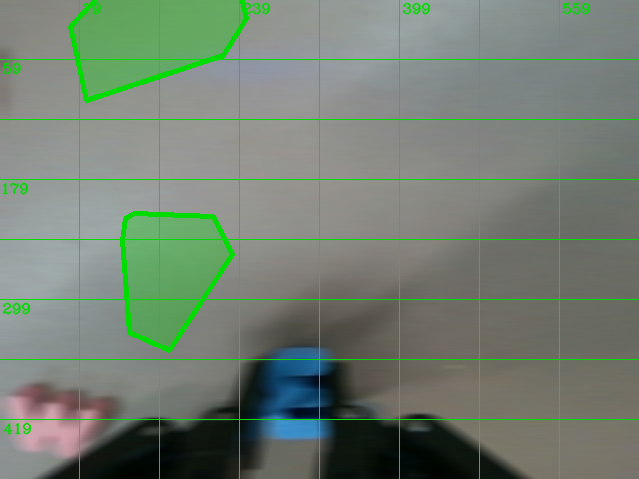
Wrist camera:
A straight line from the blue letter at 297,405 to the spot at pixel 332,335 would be 1.2 inches long.
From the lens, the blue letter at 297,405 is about 5.8 inches away.
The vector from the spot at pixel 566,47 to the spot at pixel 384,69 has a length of 2.6 inches.
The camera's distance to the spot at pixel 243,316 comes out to 6.1 inches.
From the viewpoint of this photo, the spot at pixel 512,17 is 5.3 inches away.
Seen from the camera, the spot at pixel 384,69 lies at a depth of 5.4 inches.
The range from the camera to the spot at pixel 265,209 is 5.8 inches.
